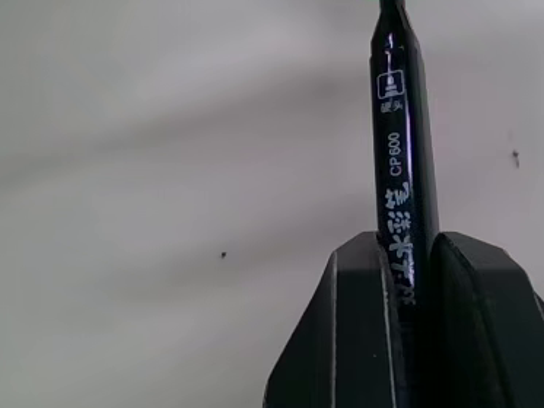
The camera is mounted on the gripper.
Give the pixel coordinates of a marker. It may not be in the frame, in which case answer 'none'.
[394, 143]
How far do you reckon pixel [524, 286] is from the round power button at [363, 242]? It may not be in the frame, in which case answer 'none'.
none
